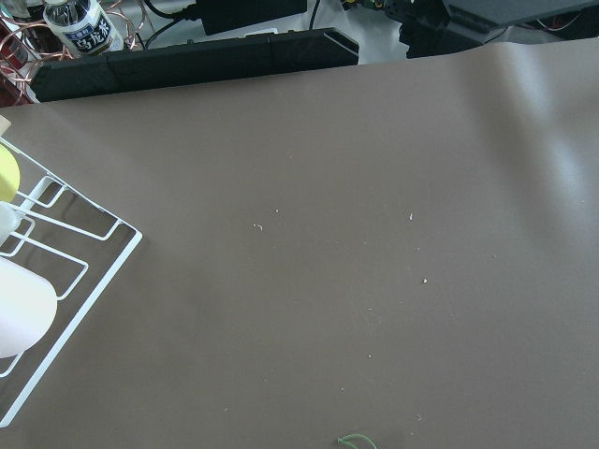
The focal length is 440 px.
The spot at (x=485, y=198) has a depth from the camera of 48 centimeters.
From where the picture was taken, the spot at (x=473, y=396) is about 42 centimeters away.
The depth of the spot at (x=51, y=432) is 41 centimeters.
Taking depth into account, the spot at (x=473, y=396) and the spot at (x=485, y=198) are 21 centimeters apart.
